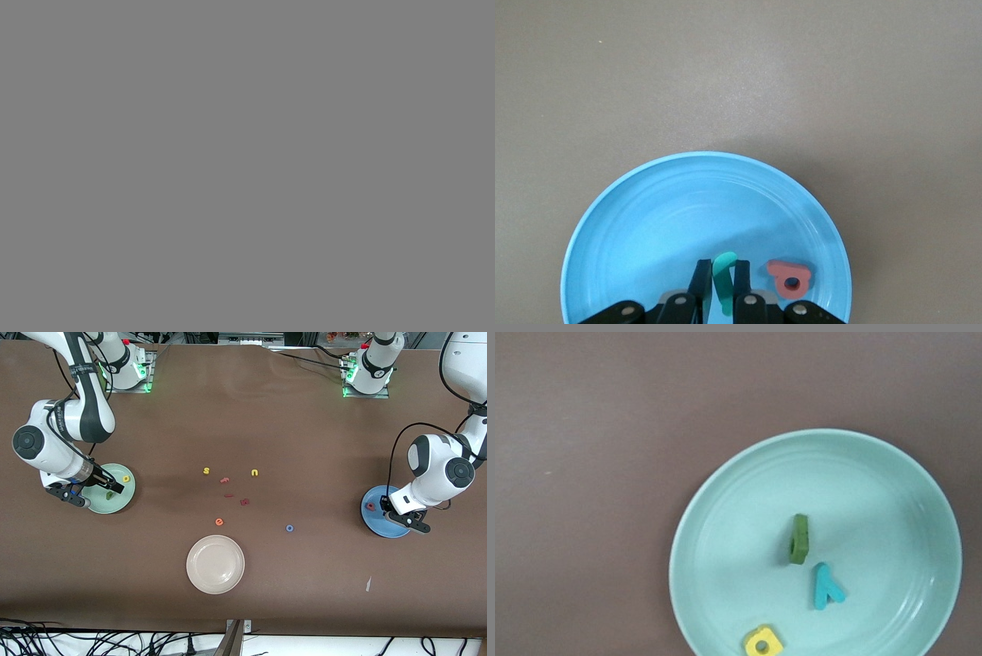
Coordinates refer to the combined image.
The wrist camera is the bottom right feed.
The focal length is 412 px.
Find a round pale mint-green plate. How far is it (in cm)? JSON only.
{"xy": [717, 522], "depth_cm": 28.7}
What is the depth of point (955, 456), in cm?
28.5
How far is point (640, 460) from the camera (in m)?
0.286
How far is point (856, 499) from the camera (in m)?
0.287
